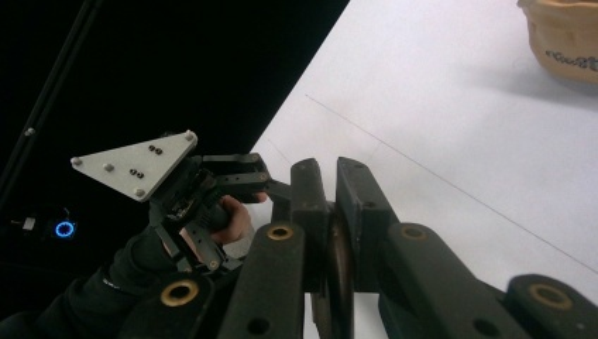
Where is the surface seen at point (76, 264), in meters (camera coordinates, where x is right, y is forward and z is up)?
(-0.890, 1.222, -0.385)

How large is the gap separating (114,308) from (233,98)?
0.861m

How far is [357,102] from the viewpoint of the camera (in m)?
0.380

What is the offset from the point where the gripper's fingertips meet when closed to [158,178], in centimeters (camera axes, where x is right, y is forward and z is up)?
(-11.3, 11.7, -0.1)

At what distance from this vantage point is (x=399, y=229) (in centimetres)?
7.4

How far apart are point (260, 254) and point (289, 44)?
3.707 ft

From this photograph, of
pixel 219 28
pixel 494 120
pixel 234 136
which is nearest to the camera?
pixel 494 120

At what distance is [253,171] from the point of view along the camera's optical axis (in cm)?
26.8

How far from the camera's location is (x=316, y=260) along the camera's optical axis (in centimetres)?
8.1

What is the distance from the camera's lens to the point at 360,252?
0.081m

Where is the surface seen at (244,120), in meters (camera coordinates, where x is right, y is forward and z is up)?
(-0.204, 1.165, 0.183)

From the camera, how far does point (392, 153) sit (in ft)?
1.008

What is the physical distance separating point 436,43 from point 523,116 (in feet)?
0.438

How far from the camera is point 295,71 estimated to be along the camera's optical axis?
1.151 m

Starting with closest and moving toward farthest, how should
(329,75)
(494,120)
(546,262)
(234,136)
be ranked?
(546,262)
(494,120)
(329,75)
(234,136)

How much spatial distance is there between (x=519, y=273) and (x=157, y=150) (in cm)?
26.3

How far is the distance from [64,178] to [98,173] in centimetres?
104.5

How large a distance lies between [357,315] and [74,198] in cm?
117.9

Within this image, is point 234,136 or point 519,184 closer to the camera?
point 519,184

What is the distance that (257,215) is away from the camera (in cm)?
44.8

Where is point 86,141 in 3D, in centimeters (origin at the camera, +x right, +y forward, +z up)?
(-69.7, 100.3, 8.9)

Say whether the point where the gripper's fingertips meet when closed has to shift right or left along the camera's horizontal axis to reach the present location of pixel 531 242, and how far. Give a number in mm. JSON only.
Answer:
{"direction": "right", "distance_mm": 139}

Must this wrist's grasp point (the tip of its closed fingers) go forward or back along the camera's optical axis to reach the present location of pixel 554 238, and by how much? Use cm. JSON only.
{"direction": "forward", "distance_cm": 7.3}

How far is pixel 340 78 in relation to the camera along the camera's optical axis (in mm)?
429

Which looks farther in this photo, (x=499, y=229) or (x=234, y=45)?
(x=234, y=45)

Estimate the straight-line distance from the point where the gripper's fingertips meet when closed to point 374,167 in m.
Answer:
0.218

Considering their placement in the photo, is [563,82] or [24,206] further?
[24,206]
